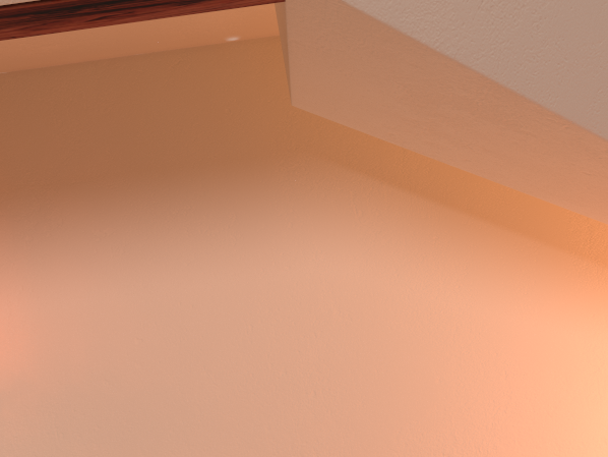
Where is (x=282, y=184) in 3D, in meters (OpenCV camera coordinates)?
(-0.06, -0.13, 2.66)

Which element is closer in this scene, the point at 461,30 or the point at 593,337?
the point at 461,30

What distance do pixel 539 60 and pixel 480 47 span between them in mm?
100

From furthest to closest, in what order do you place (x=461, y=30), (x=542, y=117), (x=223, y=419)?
(x=223, y=419)
(x=542, y=117)
(x=461, y=30)

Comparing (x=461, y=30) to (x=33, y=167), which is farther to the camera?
(x=33, y=167)

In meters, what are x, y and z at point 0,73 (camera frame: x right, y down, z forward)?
(-0.91, -0.46, 2.71)

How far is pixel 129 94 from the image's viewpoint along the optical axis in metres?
2.70

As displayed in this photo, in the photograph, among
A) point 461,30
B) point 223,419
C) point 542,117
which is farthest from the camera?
point 223,419

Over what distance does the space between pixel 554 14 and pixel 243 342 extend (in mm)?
1465

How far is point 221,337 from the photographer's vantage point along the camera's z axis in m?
2.60

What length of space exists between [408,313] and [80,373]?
0.97m

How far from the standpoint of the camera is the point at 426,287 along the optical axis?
262 centimetres

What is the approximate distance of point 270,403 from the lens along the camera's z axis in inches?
102

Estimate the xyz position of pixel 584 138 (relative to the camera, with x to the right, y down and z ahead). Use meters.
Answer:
(0.48, -0.15, 1.56)

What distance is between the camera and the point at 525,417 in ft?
8.44

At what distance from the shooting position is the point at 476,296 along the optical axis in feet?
8.57

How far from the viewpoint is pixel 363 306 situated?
2.61m

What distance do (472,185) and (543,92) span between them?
3.91 feet

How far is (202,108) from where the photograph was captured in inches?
106

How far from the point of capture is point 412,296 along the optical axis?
2.61 meters

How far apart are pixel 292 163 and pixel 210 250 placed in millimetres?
351

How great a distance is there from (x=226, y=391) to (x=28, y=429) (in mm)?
585
